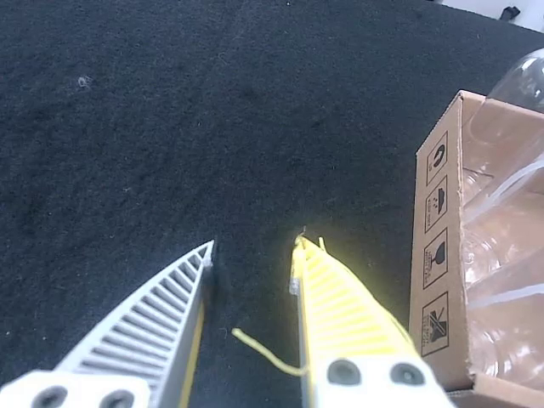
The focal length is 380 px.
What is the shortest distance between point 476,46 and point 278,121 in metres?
0.182

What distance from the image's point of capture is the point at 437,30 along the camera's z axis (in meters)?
0.307

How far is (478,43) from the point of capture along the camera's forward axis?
29.9cm

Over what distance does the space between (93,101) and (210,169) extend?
89 mm

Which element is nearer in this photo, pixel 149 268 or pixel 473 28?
pixel 149 268

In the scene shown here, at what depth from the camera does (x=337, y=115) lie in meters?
0.238

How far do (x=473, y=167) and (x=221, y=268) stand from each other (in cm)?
14.4

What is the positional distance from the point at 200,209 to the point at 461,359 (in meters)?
0.126

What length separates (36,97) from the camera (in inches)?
9.01

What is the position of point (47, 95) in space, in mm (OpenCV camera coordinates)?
(-133, -65, 231)

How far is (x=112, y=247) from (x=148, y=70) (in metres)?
0.133

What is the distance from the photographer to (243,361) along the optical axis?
0.155 meters

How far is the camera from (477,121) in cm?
18.6

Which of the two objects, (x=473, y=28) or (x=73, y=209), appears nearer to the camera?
(x=73, y=209)

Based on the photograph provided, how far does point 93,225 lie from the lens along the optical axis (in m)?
0.180

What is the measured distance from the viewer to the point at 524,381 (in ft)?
0.509

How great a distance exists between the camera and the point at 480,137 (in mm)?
193

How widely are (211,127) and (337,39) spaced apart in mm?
133

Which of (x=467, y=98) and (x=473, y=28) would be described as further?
(x=473, y=28)

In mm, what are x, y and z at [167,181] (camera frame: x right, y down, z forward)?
(-53, -12, 199)

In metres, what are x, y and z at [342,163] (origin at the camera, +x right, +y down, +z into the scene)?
(0.040, -0.023, 0.214)
